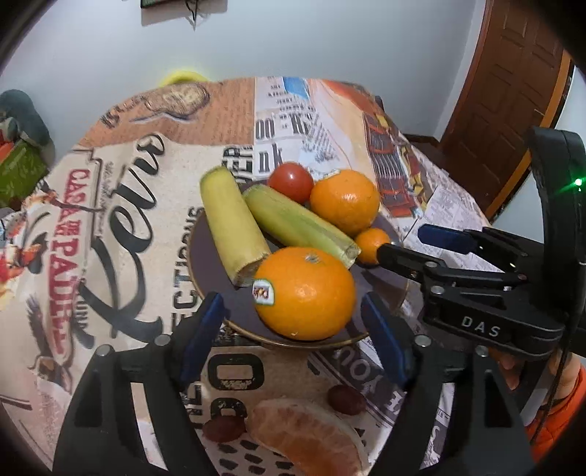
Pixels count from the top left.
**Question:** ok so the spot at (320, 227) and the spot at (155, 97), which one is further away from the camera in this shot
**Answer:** the spot at (155, 97)

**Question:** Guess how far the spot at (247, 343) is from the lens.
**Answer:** roughly 14.5cm

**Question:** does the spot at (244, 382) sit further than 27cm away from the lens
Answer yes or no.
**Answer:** no

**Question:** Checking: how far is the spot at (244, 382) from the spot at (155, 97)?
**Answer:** roughly 45.8cm

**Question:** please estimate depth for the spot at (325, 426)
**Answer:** roughly 9.6cm

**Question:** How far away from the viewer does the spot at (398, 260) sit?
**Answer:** roughly 13.6cm

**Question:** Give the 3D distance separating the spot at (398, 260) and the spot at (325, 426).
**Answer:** roughly 11.6cm

